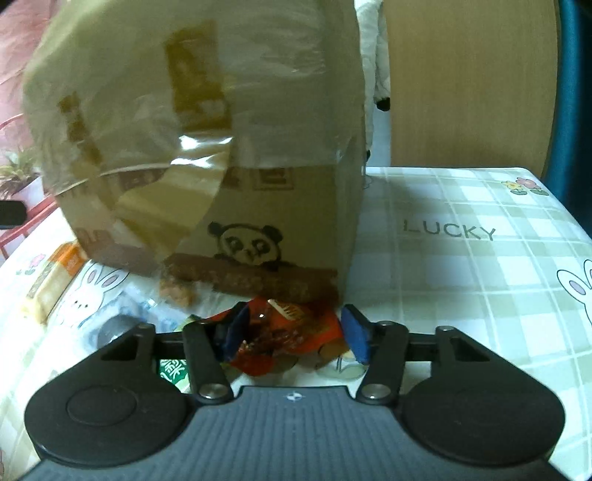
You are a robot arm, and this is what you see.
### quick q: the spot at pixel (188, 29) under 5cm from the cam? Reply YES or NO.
NO

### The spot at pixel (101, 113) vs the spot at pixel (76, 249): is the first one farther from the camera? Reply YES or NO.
NO

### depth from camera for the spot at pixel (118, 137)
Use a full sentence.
From the viewpoint of this photo, the spot at pixel (118, 137) is 13.1cm away.

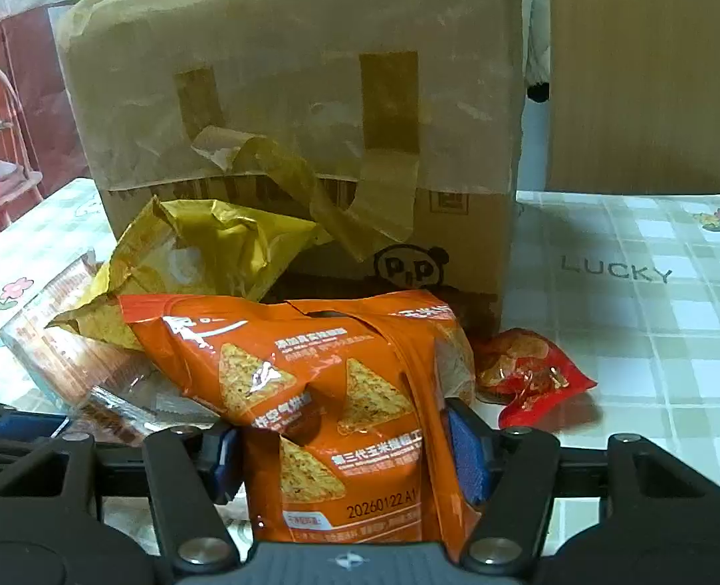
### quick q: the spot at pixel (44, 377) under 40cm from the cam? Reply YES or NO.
YES

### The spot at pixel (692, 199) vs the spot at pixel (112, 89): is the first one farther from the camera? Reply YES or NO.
YES

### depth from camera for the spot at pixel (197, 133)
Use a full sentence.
From the viewpoint of this photo, the spot at pixel (197, 133) is 27.3cm away.

